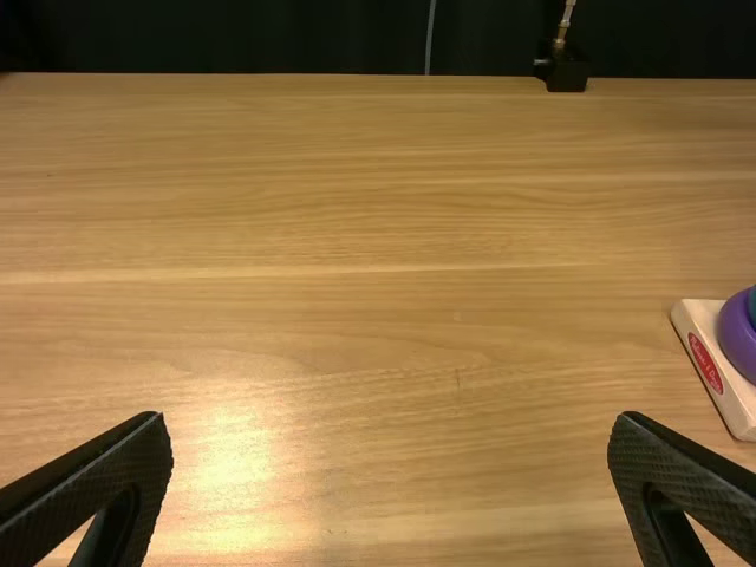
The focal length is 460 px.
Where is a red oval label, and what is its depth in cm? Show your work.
Pixel: (706, 366)
Edges: (690, 333), (721, 394)
Apparent span = sqrt((721 - 690)^2 + (394 - 333)^2) = 68 px
Real span ≈ 3.7 cm
Distance from the camera = focal length * real span / apparent span = 460 * 3.7 / 68 = 25.0 cm
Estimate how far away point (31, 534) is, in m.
0.054
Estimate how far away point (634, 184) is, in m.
0.400
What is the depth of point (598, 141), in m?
0.458
